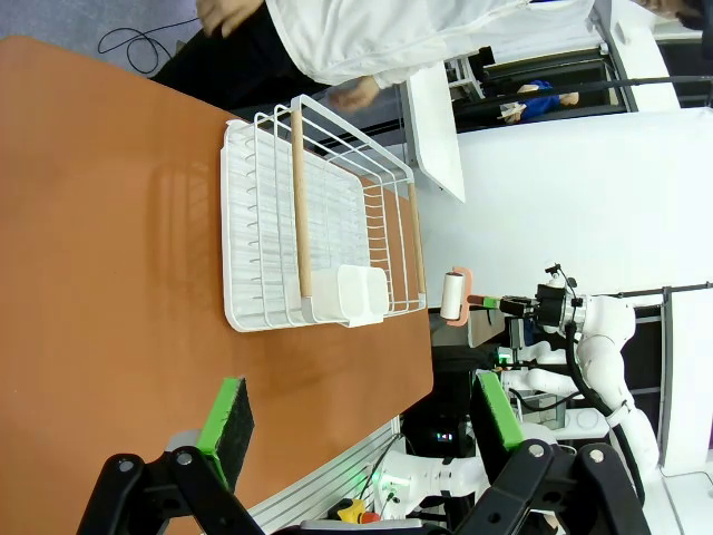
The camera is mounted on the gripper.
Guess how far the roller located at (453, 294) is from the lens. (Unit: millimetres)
around 904 mm
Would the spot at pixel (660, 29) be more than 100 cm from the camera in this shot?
yes
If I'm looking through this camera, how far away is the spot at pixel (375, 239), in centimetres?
around 97.5 cm
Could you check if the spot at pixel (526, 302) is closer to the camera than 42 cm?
no
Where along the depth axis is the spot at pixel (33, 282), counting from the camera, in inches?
around 11.8 in
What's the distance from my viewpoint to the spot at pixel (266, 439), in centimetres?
around 56.0 cm
